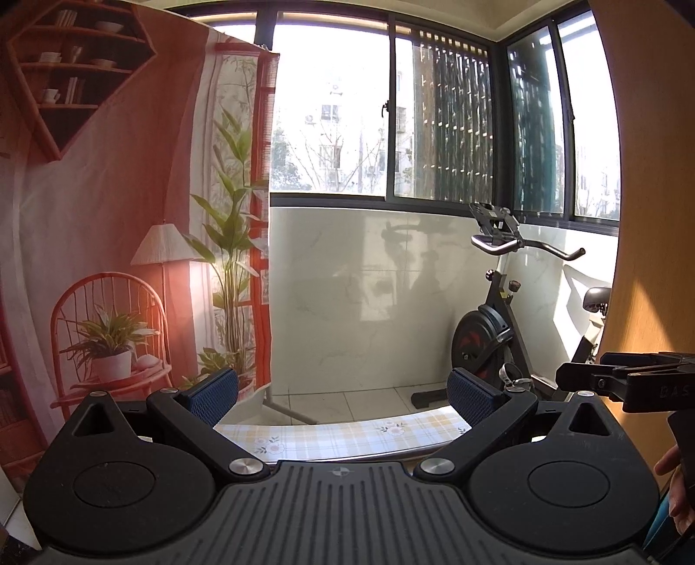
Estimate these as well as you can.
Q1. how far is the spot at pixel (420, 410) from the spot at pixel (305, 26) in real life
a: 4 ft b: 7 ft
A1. b: 7 ft

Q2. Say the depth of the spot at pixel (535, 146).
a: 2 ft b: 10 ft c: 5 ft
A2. c: 5 ft

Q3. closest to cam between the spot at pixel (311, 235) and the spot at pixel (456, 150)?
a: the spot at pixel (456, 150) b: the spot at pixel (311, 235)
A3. b: the spot at pixel (311, 235)

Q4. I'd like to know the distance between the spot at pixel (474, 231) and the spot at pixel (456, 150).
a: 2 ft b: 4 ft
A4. a: 2 ft

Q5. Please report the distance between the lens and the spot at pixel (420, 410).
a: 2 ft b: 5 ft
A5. b: 5 ft

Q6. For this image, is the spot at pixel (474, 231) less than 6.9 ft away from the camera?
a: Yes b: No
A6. a: Yes

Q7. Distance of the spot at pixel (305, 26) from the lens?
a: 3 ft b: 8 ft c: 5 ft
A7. c: 5 ft

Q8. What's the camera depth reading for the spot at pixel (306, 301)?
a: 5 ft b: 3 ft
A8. a: 5 ft

